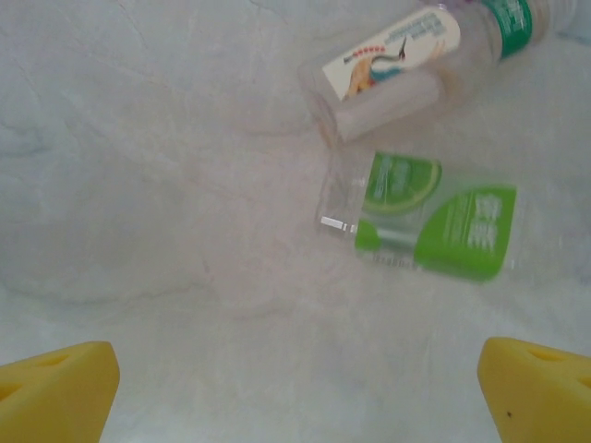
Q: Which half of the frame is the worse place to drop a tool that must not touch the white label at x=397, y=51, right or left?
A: Right.
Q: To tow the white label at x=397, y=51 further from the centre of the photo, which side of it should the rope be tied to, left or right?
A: Right.
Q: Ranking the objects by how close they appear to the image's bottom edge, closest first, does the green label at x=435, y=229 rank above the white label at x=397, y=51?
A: Yes.
